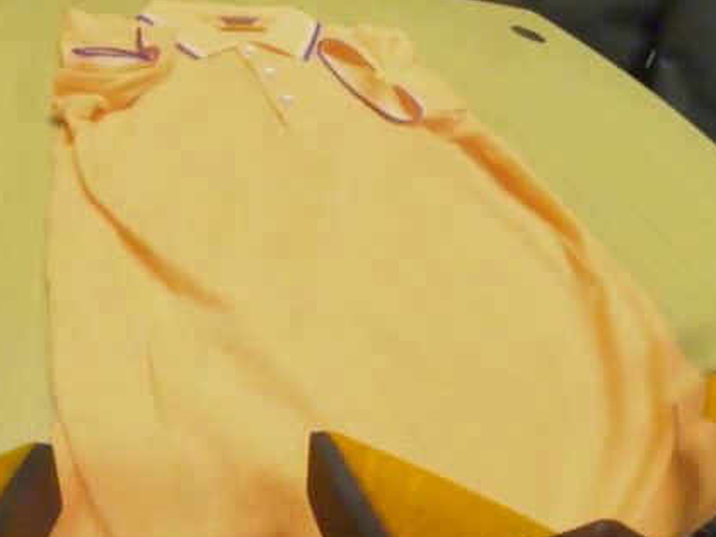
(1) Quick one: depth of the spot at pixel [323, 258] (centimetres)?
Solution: 28.3 cm
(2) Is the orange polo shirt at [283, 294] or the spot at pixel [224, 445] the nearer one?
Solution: the spot at pixel [224, 445]
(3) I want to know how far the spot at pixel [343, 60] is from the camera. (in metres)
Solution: 0.445 m
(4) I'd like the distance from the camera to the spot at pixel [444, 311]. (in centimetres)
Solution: 28.1 cm
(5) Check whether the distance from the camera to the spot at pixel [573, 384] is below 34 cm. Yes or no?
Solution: yes
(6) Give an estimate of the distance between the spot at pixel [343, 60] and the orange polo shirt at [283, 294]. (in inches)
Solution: 11.3 in
